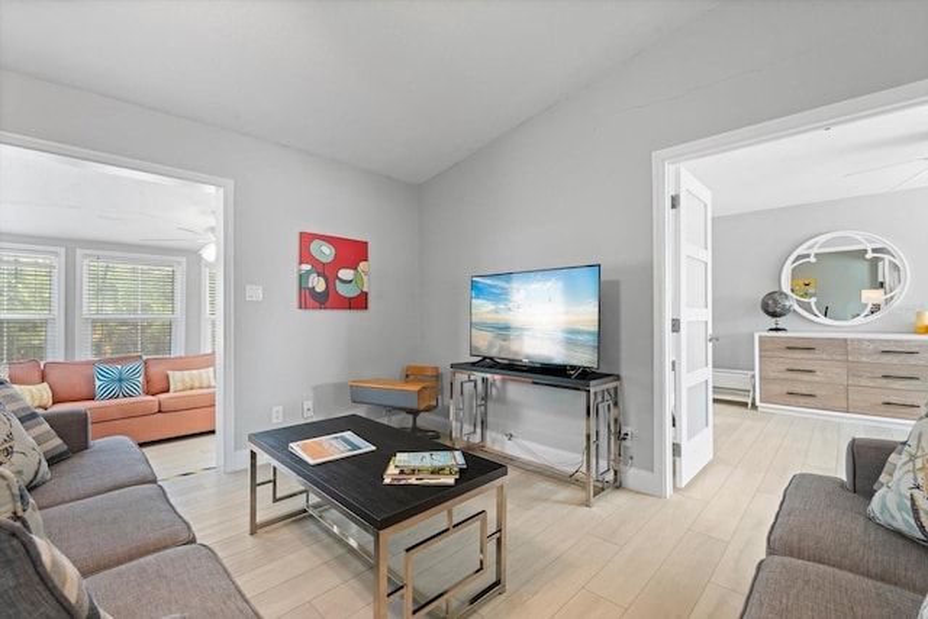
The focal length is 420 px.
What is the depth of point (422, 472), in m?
1.552
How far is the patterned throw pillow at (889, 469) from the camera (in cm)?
136.8
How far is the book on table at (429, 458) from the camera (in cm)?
169.8
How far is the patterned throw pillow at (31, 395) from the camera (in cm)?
352.1
